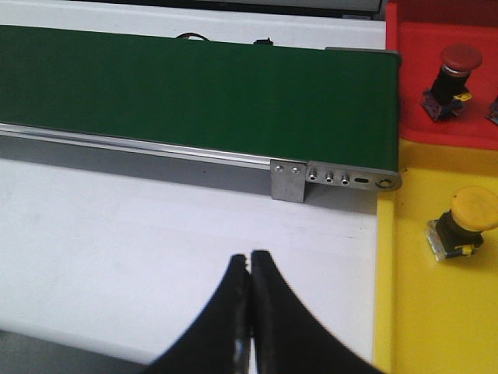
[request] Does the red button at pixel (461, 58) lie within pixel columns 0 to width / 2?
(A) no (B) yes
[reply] A
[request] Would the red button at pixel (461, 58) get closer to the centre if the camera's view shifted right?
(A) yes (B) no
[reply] A
